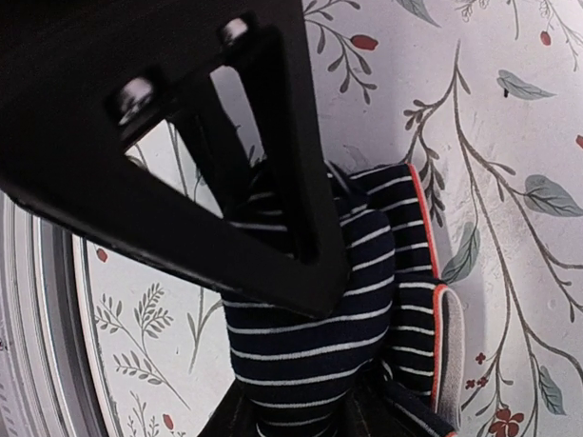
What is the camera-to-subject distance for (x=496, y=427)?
0.293 ft

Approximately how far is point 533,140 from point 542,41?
5.0 cm

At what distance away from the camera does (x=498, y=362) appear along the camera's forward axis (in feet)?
0.31

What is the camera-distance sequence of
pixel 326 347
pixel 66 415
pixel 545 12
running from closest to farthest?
pixel 326 347 < pixel 545 12 < pixel 66 415

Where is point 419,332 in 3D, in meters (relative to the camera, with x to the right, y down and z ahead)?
(0.034, 0.031, 0.079)

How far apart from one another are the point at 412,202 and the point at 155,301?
0.366 ft

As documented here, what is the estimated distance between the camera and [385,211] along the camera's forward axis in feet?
0.30

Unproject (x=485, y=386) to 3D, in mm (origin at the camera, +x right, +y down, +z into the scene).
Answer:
(71, 62, 93)

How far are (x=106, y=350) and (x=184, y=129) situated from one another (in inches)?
4.88

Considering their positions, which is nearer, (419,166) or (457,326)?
(457,326)

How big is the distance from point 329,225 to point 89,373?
0.625 feet

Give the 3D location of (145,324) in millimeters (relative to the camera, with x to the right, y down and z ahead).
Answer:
(-66, 48, 132)

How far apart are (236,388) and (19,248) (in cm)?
19.2

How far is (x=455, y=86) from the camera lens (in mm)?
106

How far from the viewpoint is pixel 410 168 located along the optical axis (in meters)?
0.09

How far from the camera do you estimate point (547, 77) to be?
9.5 centimetres

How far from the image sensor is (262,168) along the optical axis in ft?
0.27

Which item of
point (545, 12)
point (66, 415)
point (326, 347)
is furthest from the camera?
point (66, 415)

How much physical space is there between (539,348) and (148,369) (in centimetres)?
16.5

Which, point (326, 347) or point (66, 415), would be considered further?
point (66, 415)

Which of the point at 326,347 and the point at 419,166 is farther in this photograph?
the point at 419,166

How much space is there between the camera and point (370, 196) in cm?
9.3

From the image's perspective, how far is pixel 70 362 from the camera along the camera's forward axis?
0.520 ft
